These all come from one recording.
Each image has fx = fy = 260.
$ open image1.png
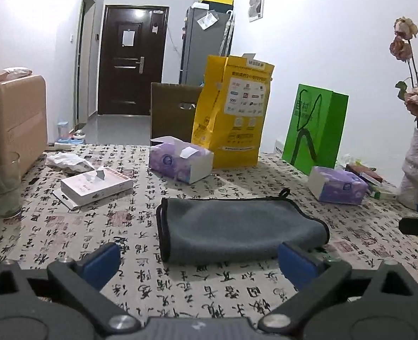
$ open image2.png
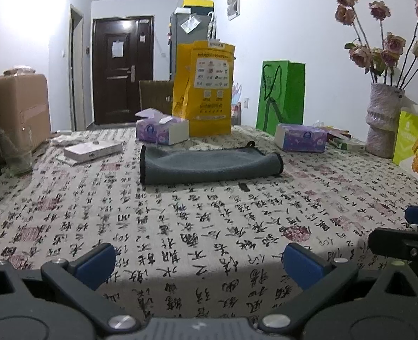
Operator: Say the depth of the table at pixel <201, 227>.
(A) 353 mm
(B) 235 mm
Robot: A
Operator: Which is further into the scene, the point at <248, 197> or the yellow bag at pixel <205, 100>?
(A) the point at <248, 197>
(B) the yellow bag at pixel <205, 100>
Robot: B
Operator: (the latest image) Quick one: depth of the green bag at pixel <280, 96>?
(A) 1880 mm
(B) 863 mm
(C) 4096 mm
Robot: B
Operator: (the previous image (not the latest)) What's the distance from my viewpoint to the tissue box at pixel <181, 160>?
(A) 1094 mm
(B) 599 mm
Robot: B
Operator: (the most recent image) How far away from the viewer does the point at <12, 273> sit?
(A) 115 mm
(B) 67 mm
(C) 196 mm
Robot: B
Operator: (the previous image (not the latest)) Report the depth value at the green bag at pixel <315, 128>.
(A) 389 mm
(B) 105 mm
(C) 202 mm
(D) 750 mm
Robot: D
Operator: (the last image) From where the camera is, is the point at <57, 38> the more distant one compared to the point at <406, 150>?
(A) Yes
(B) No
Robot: A
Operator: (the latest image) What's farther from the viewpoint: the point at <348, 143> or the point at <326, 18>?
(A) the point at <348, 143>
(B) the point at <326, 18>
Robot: B
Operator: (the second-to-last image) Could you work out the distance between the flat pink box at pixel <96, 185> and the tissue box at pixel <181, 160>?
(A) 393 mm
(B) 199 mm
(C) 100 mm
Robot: B
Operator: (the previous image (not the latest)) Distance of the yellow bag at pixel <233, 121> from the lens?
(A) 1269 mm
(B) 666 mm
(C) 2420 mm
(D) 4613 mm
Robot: B
